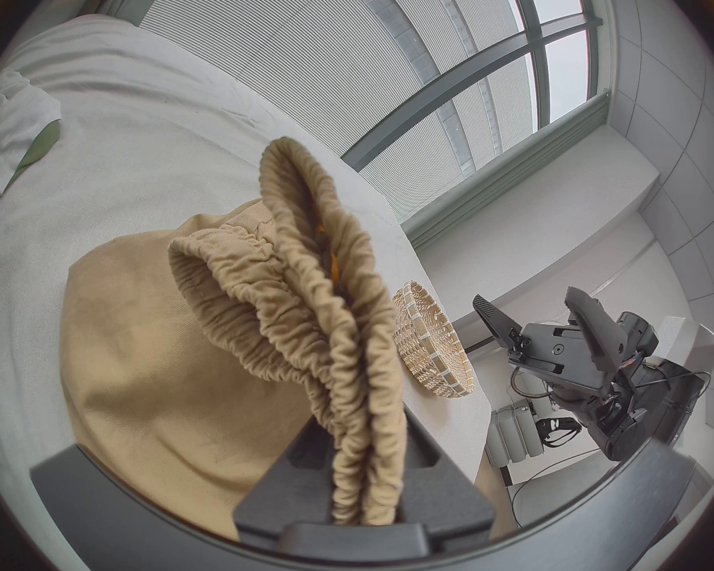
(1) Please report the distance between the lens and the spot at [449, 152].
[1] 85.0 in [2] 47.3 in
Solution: [2]
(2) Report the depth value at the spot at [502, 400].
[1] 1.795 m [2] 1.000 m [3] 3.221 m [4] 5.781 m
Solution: [1]
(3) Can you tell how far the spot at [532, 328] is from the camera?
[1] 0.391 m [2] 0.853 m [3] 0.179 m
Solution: [3]
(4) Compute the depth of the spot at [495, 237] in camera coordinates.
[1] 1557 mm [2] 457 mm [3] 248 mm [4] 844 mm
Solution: [1]
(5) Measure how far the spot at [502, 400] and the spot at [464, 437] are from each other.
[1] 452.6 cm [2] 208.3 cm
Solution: [2]
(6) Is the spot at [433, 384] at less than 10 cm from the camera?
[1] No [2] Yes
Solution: [1]
